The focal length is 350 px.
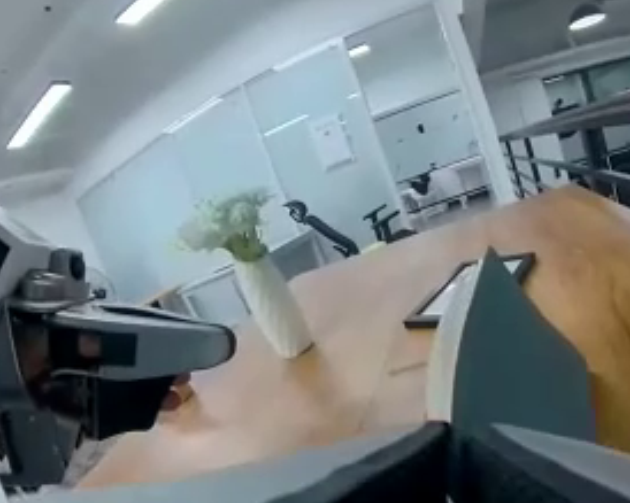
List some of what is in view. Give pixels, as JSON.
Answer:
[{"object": "grey cover", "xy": [509, 343]}]

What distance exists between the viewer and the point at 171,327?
0.697 feet

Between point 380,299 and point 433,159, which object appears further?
point 433,159

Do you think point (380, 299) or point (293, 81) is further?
point (293, 81)

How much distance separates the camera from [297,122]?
11.442 ft

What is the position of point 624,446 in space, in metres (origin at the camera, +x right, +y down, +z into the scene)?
(0.199, 0.143, 0.155)

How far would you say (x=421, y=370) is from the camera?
15.38 inches

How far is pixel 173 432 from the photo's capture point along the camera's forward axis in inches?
21.78

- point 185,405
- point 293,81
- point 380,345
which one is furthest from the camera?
point 293,81

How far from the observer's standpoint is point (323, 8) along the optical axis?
9.726 feet

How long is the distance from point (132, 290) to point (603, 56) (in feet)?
26.20

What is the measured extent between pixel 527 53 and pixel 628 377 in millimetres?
5990

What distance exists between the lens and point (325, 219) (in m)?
3.60

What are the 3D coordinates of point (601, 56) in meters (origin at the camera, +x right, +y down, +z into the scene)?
(4.350, -3.365, 3.884)

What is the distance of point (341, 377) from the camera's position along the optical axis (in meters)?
0.47

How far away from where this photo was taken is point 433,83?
11.424ft

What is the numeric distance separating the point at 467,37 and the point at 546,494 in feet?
13.18

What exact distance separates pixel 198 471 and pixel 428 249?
2.257ft
